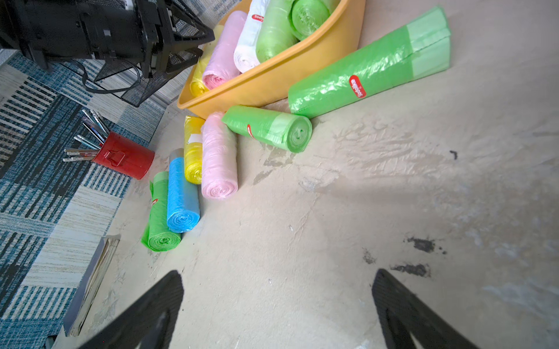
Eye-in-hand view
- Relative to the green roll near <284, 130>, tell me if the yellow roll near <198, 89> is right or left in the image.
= left
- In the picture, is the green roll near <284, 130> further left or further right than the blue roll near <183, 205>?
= right
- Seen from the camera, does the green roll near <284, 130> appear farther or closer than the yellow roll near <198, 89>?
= closer
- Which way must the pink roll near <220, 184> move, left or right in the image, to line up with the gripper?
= right
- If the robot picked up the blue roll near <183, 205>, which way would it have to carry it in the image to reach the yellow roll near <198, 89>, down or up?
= up
